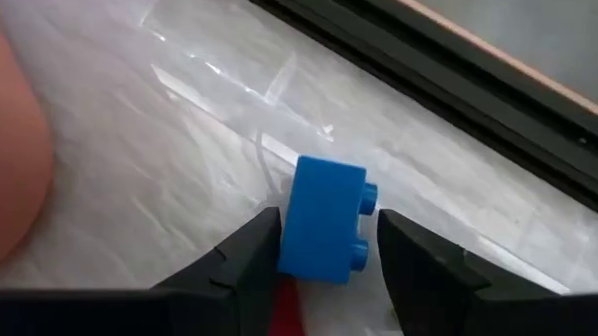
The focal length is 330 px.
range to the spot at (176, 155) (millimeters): 128
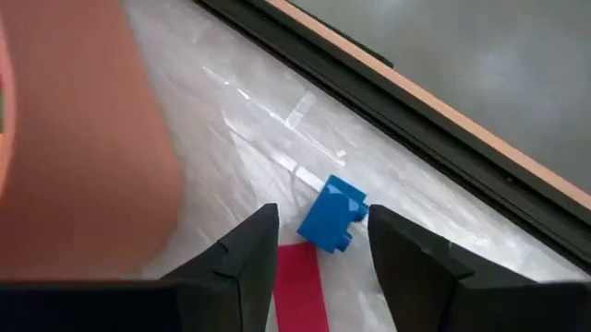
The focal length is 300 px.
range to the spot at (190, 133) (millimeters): 188
